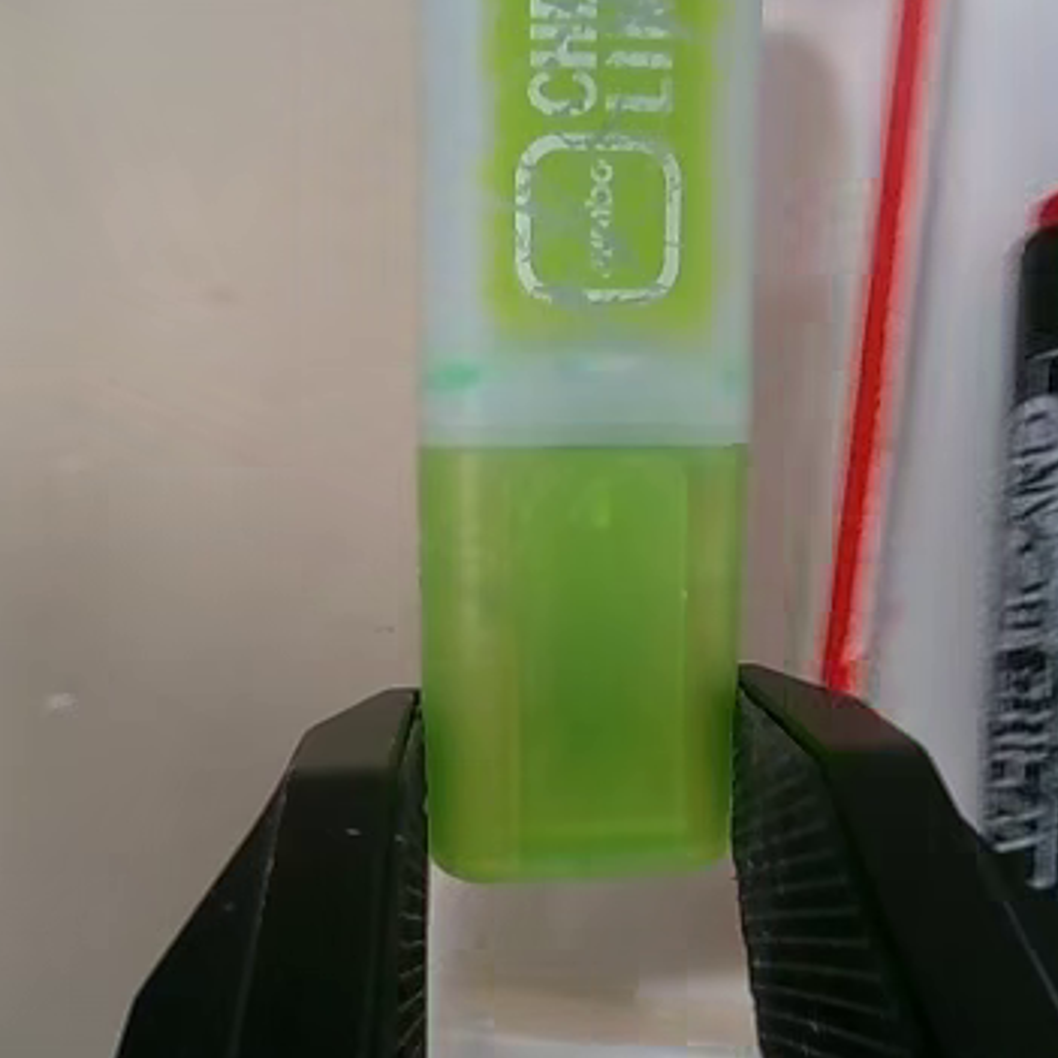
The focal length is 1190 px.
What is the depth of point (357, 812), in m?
0.074
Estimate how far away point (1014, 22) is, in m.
0.142
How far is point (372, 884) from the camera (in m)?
0.069
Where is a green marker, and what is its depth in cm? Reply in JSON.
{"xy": [592, 10], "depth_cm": 8.5}
